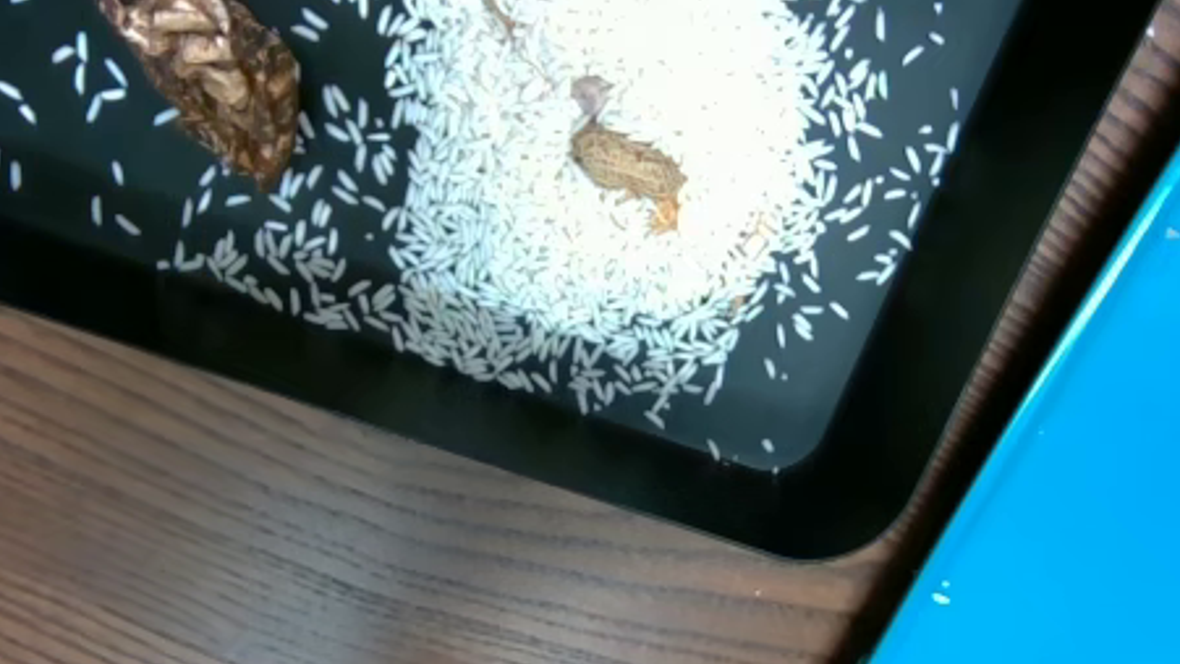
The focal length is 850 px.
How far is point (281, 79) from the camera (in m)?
0.185
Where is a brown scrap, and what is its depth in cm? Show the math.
Position in the image: (221, 64)
Edge pixels: (166, 95), (263, 28)
Span in the image = √((263 - 166)² + (95 - 28)²) = 118 px
Real span ≈ 2.6 cm
Depth = focal length · real span / span in the image = 850 · 2.6 / 118 = 18.7 cm
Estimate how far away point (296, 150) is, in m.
0.210
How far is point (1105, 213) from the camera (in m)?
0.225
